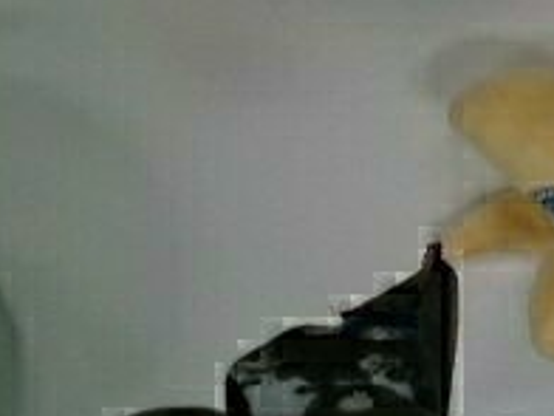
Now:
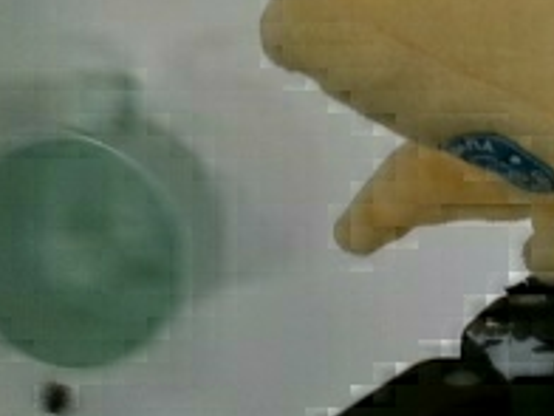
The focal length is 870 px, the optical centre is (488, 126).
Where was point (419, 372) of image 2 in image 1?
on the gripper
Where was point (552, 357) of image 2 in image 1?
on the gripper
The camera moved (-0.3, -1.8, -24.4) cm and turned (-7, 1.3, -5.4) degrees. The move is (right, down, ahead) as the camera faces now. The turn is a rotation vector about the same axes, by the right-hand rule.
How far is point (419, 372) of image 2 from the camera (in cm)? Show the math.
Match in image 1: it moves with the camera, so can't triangulate
Depth ≈ 10.8 cm
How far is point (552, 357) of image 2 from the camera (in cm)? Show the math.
Match in image 1: it moves with the camera, so can't triangulate
Depth ≈ 11.4 cm
